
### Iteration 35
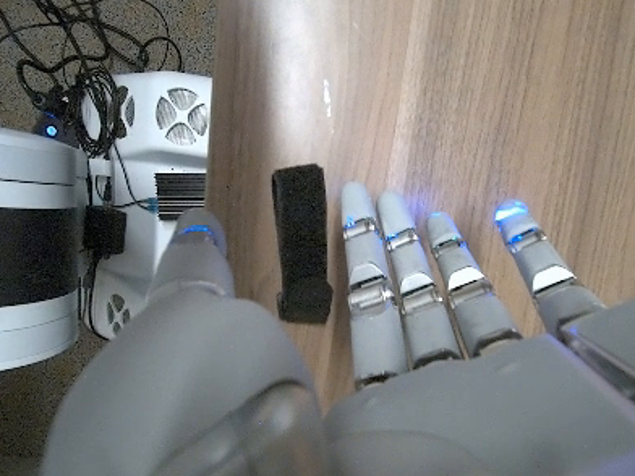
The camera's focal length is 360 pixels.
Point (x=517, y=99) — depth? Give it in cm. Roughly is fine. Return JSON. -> {"answer_cm": 22}

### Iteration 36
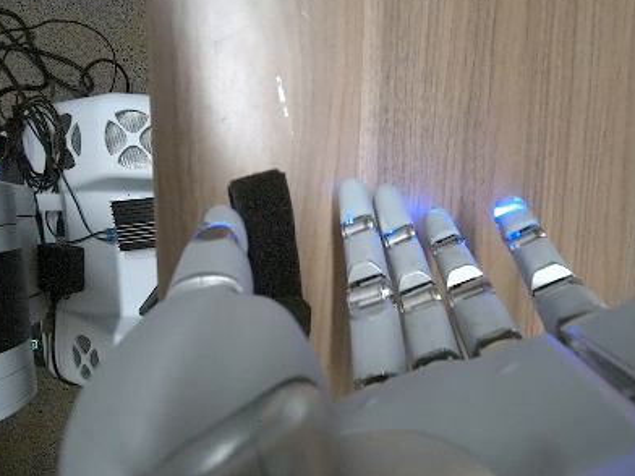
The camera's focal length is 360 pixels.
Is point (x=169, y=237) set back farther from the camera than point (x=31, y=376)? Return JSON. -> {"answer": false}
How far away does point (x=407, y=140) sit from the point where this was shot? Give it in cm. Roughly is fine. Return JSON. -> {"answer_cm": 21}

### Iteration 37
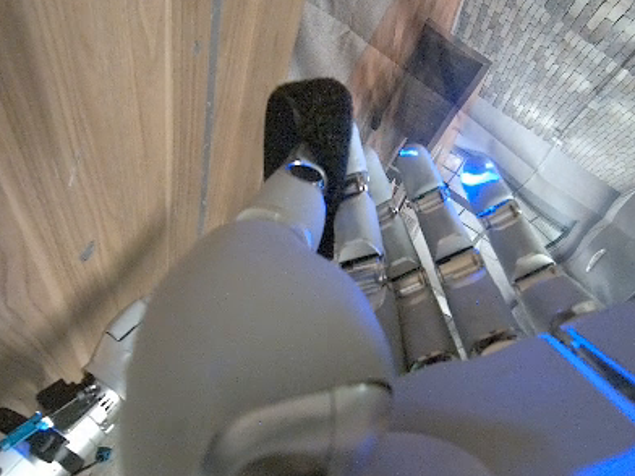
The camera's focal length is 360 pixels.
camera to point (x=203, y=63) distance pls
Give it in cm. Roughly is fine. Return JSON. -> {"answer_cm": 43}
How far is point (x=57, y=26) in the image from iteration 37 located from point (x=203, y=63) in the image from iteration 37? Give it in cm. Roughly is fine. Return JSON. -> {"answer_cm": 19}
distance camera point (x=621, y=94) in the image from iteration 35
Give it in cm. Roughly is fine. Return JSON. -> {"answer_cm": 23}
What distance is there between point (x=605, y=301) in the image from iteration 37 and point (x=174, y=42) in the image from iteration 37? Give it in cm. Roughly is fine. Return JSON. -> {"answer_cm": 88}
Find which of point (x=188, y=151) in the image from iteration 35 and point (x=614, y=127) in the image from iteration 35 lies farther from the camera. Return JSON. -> {"answer": "point (x=188, y=151) in the image from iteration 35"}
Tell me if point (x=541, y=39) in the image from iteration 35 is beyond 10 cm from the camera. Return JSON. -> {"answer": true}
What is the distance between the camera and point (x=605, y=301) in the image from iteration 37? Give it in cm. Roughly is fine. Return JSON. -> {"answer_cm": 72}
